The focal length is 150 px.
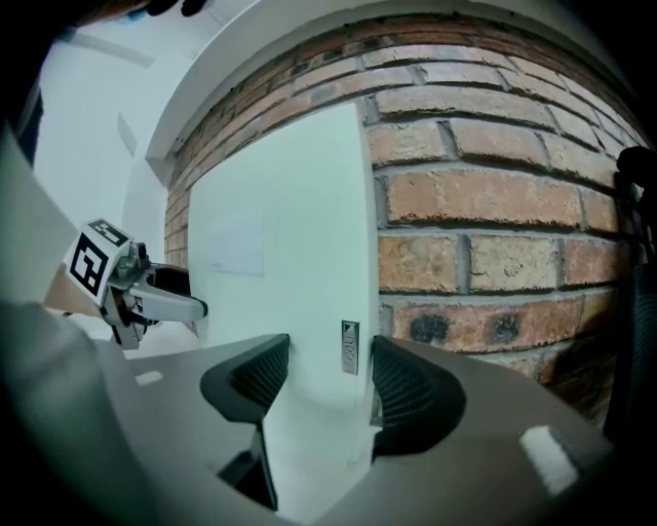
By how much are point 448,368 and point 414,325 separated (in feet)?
0.278

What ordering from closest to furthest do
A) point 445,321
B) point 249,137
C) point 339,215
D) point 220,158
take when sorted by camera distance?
point 339,215
point 445,321
point 249,137
point 220,158

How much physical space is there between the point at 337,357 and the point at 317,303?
37 millimetres

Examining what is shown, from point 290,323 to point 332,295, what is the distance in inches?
1.50

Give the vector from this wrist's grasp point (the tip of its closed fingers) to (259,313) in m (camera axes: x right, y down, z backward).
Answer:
(-0.049, -0.011, -0.003)

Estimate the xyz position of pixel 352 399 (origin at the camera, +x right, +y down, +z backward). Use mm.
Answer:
(15, 97, -86)

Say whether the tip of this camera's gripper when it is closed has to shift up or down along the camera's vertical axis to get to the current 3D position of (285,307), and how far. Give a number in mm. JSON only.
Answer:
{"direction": "up", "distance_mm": 20}

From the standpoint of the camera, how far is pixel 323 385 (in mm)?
93

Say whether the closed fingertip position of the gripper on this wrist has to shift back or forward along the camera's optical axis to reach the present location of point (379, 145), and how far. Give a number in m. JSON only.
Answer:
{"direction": "forward", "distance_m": 0.024}

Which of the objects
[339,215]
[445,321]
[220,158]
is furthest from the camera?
[220,158]

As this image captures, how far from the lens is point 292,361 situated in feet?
0.324

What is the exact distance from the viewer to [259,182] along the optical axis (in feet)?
0.349

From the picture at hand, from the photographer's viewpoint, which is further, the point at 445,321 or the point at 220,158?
the point at 220,158

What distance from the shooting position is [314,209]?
0.305ft

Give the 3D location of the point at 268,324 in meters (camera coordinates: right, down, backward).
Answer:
(-0.047, 0.048, -0.107)

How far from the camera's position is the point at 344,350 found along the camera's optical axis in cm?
8.7

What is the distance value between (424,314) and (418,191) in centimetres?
10.9

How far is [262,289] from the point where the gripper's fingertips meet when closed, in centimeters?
5.4

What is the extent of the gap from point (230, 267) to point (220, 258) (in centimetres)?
1.8

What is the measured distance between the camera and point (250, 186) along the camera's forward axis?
0.109m

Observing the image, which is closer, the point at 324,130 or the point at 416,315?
the point at 324,130

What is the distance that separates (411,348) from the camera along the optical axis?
6.6 cm

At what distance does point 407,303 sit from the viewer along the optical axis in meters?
0.127

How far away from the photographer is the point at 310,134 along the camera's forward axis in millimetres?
93

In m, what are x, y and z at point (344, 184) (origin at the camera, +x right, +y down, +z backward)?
(0.008, -0.044, -0.085)

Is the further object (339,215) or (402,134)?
(402,134)

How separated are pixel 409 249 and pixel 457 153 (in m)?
0.103
